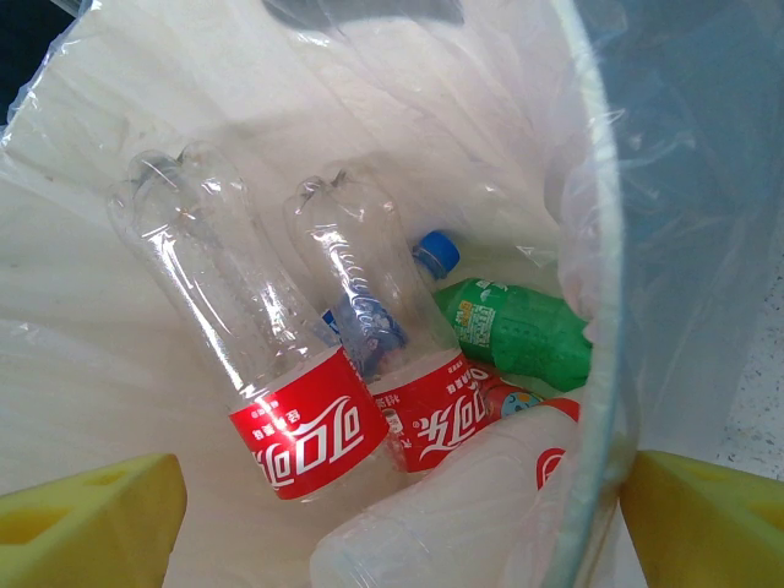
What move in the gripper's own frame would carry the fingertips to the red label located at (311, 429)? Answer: Left by 1.4 in / down by 2.7 in / forward by 3.5 in
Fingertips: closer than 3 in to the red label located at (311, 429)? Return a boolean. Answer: False
